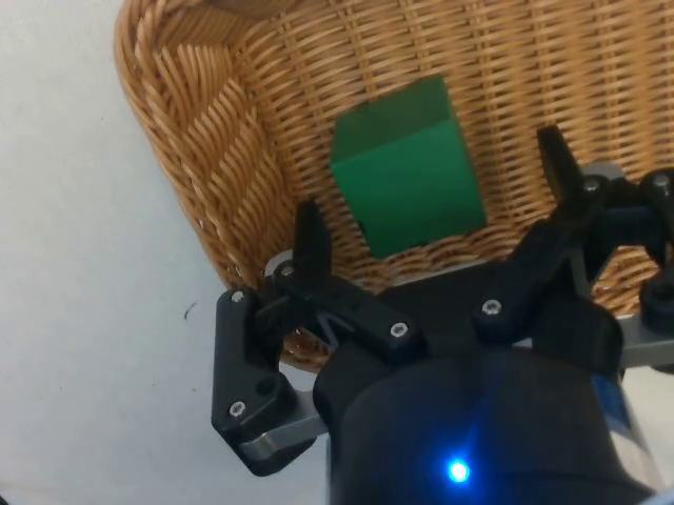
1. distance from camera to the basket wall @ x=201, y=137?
26.0 cm.
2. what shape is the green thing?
it's a block shaped roughly like a cube.
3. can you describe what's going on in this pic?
a black robot gripper with a glowing blue light is reaching over a woven wicker basket. a green block sits in the basket between the open fingers. the basket is on a pale, whitish surface.
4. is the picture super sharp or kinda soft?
a bit soft and blurry
